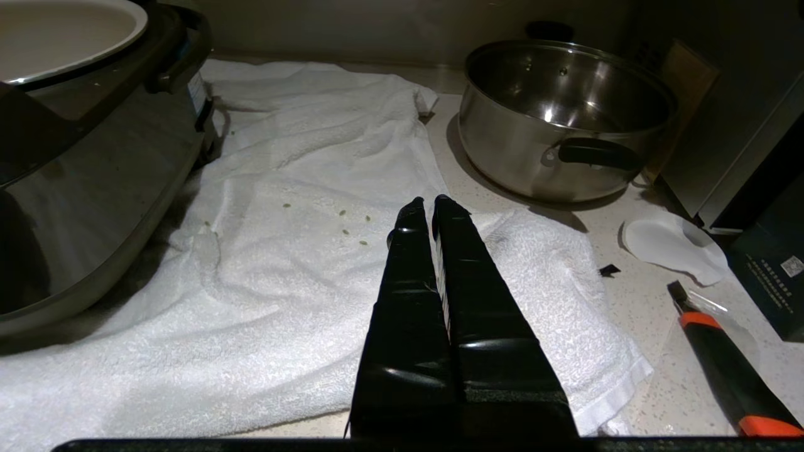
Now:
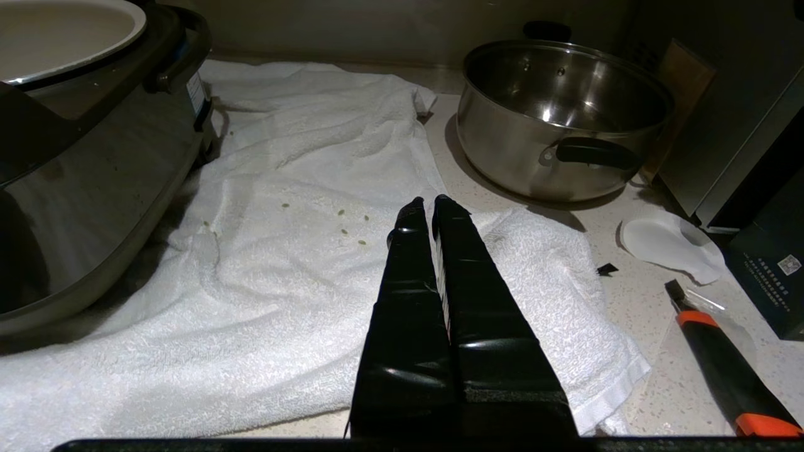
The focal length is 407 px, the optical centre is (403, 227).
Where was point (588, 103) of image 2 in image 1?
[590, 103]
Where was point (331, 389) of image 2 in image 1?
[333, 390]
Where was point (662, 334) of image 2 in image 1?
[664, 335]
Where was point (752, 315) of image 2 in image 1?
[755, 317]
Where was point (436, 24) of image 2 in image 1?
[438, 24]
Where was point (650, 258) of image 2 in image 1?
[652, 260]
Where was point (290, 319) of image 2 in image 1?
[291, 320]
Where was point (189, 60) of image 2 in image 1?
[190, 60]
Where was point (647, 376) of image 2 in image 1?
[650, 378]
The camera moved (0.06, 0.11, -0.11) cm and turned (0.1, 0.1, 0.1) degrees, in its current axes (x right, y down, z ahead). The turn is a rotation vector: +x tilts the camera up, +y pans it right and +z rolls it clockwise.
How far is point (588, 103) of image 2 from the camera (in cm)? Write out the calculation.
Match in image 1: (590, 103)
Lens distortion: small
Without the rotation = (590, 103) rotated by (-0.1, -0.1, -0.1) degrees = (589, 104)
Shift in x = 589 - 588 = 1 px, too small to triangulate
Depth by eye ~ 56.6 cm
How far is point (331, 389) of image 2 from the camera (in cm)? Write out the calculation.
Match in image 1: (333, 390)
Lens distortion: small
Without the rotation = (333, 390) rotated by (-0.1, -0.1, -0.1) degrees = (333, 391)
Shift in x = 333 - 331 = 2 px, too small to triangulate
Depth by eye ~ 29.9 cm
